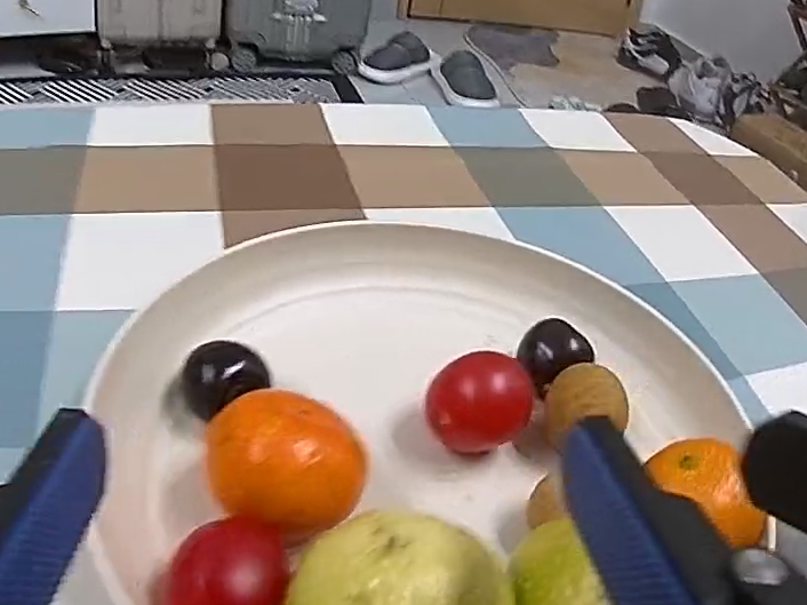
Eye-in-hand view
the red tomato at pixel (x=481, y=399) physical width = 3 cm
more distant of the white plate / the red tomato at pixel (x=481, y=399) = The white plate
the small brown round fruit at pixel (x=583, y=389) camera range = 19 cm
